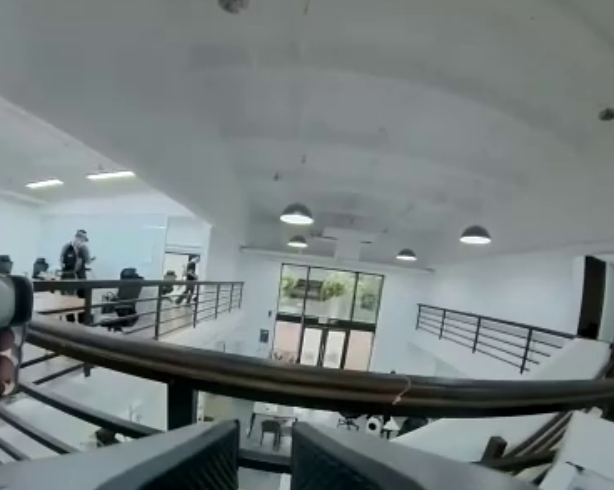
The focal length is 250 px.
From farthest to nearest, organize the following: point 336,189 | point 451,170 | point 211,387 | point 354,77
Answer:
point 336,189 → point 451,170 → point 354,77 → point 211,387

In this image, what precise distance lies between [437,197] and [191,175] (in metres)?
5.24

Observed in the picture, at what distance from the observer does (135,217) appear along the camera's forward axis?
534.2 cm

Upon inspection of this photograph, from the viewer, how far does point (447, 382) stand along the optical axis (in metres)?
0.49

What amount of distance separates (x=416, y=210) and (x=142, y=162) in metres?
6.11

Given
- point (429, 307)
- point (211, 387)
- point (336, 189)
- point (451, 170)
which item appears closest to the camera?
point (211, 387)

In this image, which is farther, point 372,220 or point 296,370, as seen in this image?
point 372,220

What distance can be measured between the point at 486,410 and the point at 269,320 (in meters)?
7.78

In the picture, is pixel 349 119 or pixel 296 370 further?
pixel 349 119

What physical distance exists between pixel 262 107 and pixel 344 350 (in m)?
7.20

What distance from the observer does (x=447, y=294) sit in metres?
6.84

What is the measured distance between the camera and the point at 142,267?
16.769 ft

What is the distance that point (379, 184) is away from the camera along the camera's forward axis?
5.69 meters

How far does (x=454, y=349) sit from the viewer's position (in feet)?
18.73

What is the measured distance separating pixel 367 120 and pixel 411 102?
716mm

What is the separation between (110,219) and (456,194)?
8142mm

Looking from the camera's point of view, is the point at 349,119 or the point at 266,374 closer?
the point at 266,374

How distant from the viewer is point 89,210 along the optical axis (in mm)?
5265

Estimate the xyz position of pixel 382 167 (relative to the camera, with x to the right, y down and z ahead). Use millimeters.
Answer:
(1503, -1549, 5068)

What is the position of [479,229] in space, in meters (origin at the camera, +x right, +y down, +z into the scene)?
(2.941, -0.366, 4.076)

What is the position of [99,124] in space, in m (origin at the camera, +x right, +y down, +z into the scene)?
(-1.774, -1.192, 1.778)

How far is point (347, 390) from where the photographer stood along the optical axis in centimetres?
44.9

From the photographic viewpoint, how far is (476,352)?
4.96 meters
